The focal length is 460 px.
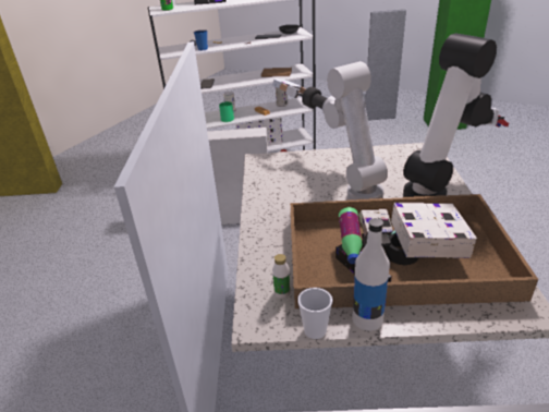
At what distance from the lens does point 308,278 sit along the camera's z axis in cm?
130.5

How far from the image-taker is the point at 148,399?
174.2 cm

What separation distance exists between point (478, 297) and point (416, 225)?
24.3 centimetres

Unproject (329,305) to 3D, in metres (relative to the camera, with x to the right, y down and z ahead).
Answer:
(0.128, 0.232, 1.071)

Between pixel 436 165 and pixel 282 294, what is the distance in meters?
0.670

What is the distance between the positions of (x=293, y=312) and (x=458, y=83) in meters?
0.845

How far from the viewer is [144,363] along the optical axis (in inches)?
74.28

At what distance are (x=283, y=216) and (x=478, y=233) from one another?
611 millimetres

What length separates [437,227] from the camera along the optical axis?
128.4 centimetres

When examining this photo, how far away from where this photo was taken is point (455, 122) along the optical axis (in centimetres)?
147.3

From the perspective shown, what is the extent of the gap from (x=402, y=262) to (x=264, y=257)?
40.2 cm

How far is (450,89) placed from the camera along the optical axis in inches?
56.69

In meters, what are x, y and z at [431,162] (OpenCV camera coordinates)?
(0.506, -0.137, 1.516)

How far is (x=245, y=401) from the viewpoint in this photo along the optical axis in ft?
5.626

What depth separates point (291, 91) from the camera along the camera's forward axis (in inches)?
70.78

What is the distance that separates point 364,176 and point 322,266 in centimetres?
36.9

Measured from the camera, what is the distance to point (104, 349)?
1961 millimetres

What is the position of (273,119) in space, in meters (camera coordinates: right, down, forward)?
(-0.004, -0.540, 2.930)
